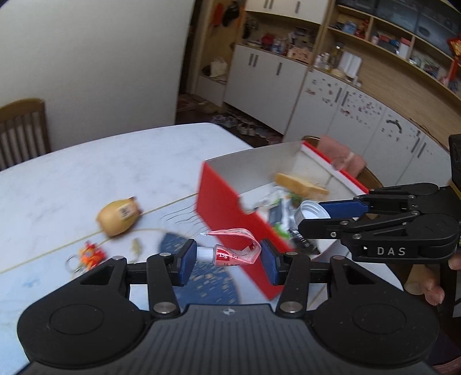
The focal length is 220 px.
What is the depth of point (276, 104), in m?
2.017
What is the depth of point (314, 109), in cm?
174.6
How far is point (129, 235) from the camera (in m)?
0.304
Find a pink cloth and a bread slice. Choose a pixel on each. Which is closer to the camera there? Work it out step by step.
Pink cloth: at (341, 156), depth ≈ 67.4 cm
Bread slice: at (298, 185), depth ≈ 39.3 cm
Depths: 39.3 < 67.4
Closer: bread slice
